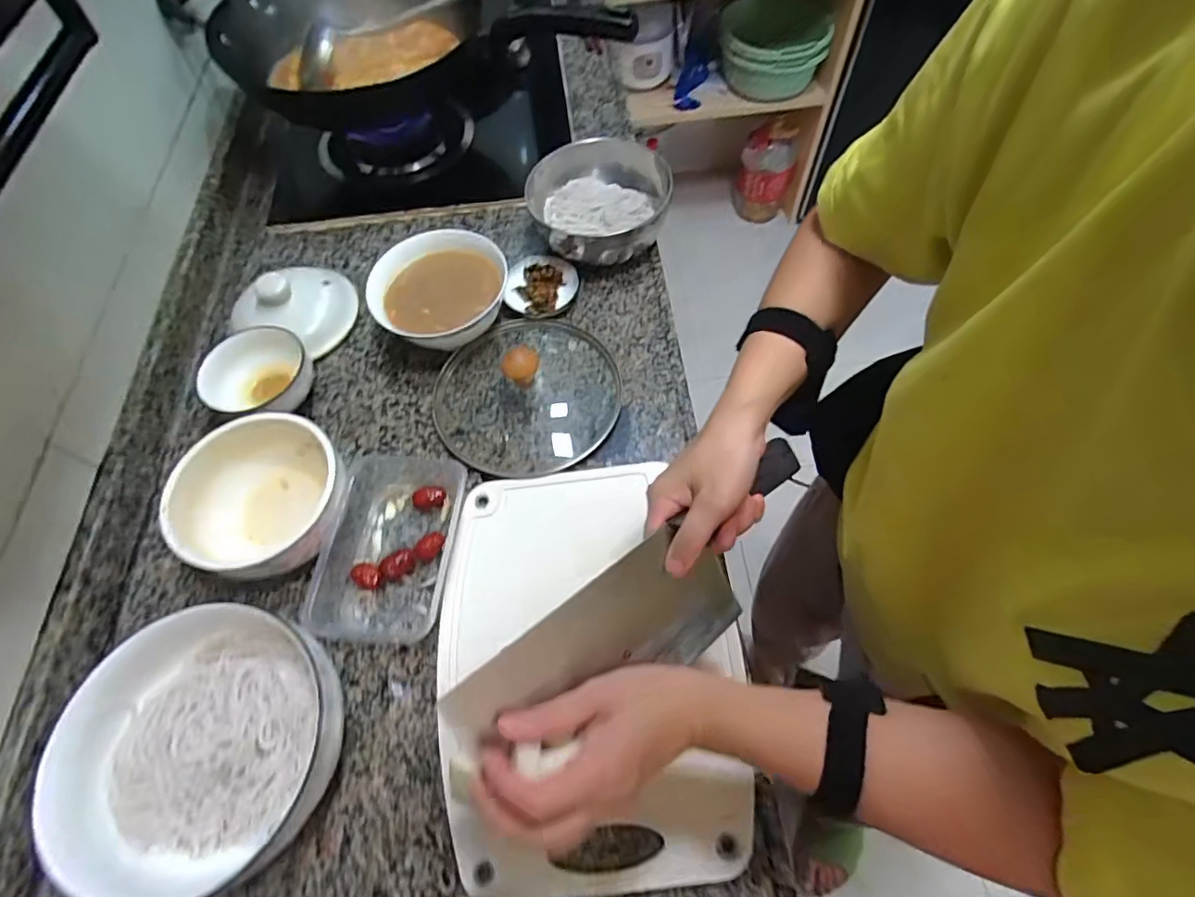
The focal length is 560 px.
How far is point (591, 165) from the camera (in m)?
0.666
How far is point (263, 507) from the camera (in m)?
0.500
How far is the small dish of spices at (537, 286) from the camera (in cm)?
69.2
